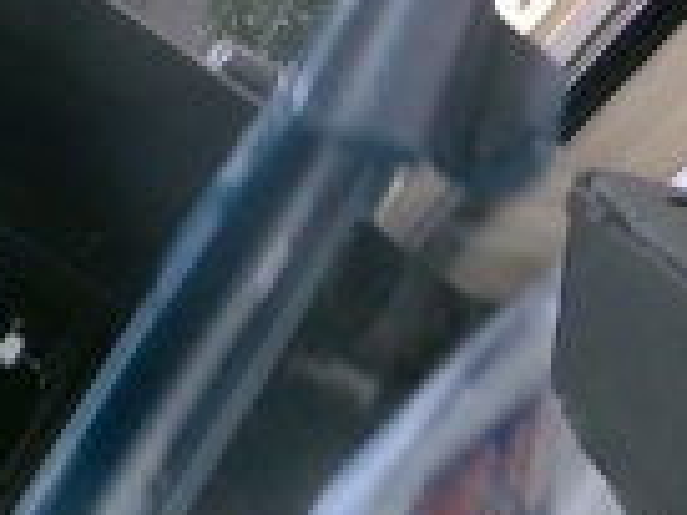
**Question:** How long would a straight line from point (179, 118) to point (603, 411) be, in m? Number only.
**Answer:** 1.335

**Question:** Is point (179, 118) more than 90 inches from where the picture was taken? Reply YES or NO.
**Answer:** NO

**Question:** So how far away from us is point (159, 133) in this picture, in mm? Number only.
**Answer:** 1419

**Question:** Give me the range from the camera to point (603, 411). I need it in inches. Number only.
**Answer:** 4.0

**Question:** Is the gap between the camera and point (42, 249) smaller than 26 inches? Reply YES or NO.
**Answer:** NO

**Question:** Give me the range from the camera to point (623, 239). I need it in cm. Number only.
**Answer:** 9.8

